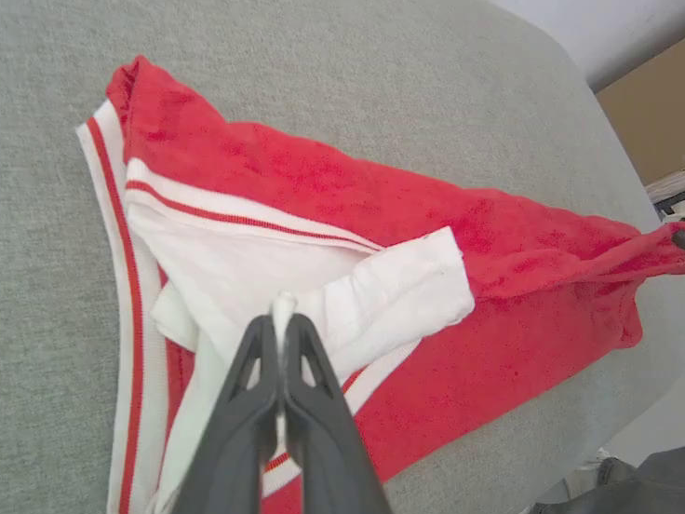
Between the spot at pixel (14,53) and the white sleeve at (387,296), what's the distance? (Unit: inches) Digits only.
6.7
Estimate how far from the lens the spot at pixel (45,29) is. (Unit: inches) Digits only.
7.0
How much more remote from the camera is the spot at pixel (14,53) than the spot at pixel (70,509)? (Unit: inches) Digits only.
1.2
